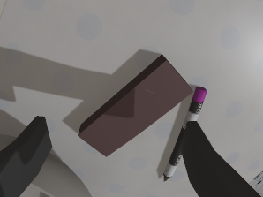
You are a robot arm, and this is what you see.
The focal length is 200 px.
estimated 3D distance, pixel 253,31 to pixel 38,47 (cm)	15.7
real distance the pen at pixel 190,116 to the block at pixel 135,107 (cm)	4.4
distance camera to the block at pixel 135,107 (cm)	12.8
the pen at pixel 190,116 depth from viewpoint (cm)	14.1
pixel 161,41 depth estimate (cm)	12.3
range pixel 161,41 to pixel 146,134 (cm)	7.5
